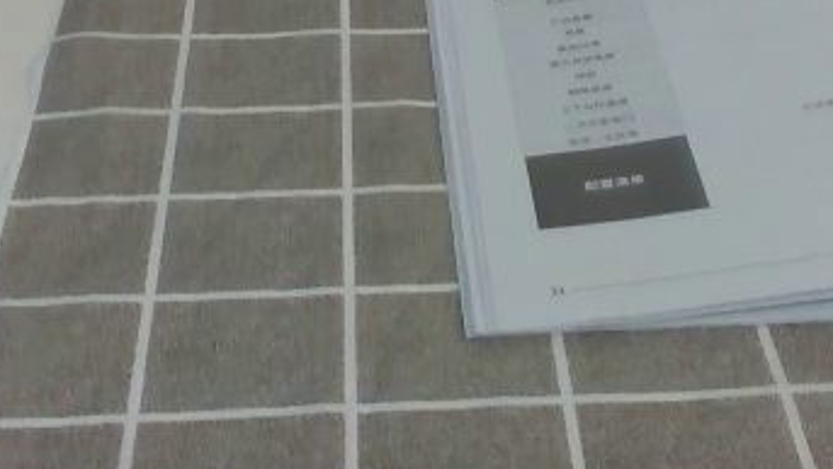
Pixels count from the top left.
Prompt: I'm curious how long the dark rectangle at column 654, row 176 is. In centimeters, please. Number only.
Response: 4

